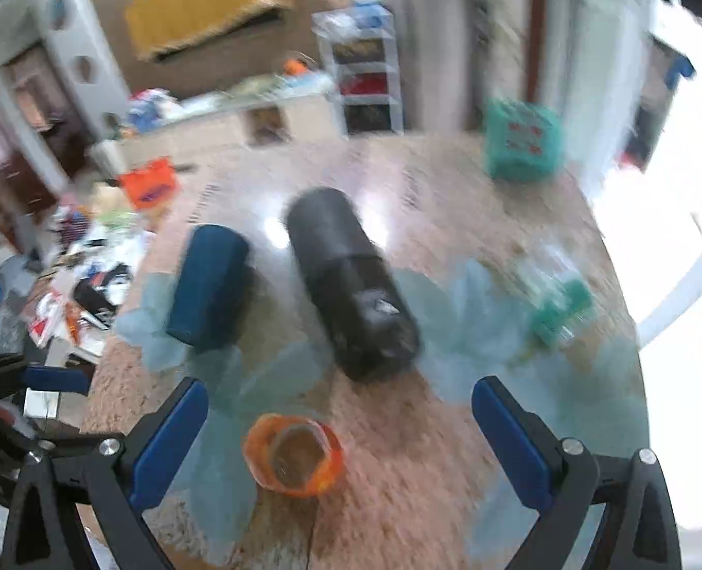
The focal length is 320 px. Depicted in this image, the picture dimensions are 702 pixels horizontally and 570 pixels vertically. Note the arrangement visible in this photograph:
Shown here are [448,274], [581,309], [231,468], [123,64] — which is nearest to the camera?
[581,309]

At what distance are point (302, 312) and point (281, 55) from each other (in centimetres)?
191.9

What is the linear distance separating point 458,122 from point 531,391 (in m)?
1.55

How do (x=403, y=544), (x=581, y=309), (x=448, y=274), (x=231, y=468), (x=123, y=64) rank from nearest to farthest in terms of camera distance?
(x=403, y=544), (x=581, y=309), (x=231, y=468), (x=448, y=274), (x=123, y=64)

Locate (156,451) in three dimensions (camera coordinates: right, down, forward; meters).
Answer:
(-0.055, 0.048, 0.068)

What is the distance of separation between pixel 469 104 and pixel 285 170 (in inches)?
54.34

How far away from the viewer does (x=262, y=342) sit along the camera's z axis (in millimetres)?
300

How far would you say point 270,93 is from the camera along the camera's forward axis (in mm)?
1468

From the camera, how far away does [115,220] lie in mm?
898

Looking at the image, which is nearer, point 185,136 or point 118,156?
point 185,136

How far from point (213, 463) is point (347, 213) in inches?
10.39

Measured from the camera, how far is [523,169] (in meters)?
0.34

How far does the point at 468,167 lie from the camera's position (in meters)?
0.40

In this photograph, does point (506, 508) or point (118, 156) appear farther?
point (118, 156)

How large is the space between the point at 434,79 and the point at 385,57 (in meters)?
0.26

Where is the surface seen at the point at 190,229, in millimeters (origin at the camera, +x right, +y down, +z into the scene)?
(-237, -83, 419)

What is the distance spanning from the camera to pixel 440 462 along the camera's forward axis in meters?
0.22

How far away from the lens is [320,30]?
110.8 centimetres

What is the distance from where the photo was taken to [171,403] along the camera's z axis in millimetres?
87

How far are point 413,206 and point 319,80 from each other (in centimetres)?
151.3

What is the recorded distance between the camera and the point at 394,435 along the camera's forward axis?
9.25 inches

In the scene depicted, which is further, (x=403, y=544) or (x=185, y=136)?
(x=185, y=136)

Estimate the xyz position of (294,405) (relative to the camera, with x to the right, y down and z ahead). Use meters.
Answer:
(-0.050, 0.106, 0.261)
